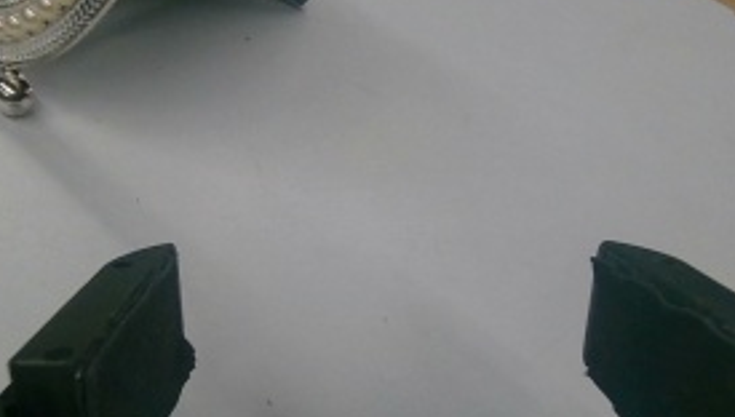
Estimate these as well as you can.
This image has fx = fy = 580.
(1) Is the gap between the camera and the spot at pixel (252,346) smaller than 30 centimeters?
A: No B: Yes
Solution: B
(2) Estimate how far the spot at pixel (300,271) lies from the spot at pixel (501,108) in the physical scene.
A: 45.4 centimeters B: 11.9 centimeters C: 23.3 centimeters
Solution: B
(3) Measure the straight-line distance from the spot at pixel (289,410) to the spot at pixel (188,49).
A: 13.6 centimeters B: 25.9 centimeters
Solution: A
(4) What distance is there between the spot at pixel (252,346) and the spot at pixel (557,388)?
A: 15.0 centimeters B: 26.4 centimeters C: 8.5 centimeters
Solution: C
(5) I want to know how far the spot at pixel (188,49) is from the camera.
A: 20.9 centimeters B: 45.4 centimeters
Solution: A
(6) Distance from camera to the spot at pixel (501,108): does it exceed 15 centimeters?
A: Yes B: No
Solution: A
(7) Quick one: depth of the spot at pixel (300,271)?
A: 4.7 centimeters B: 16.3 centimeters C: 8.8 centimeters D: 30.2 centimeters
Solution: B
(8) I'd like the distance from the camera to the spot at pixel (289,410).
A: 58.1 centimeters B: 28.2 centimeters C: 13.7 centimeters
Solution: C
